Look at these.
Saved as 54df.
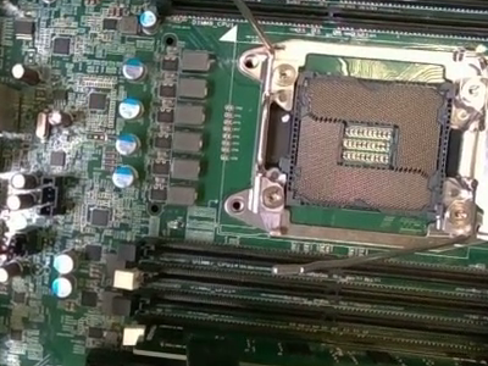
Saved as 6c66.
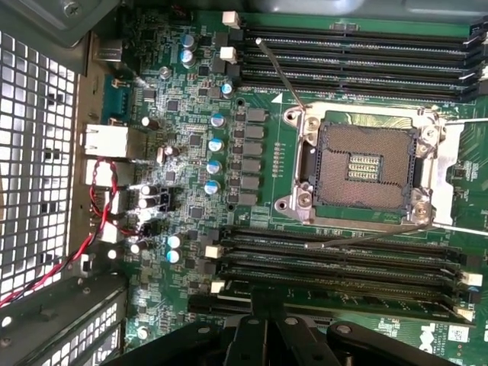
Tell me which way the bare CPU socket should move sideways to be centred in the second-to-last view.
left
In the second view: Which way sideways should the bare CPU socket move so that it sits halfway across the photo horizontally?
left
